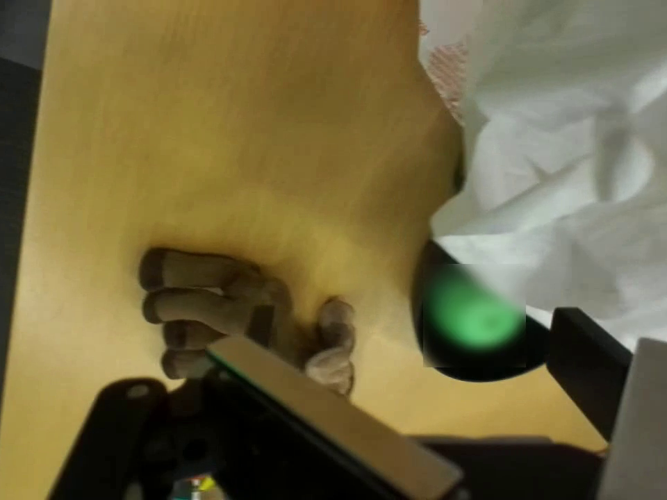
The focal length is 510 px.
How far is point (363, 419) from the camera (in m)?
0.09
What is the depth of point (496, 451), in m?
0.09
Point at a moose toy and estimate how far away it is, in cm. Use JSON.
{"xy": [199, 306], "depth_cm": 41.5}
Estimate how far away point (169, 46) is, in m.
0.34
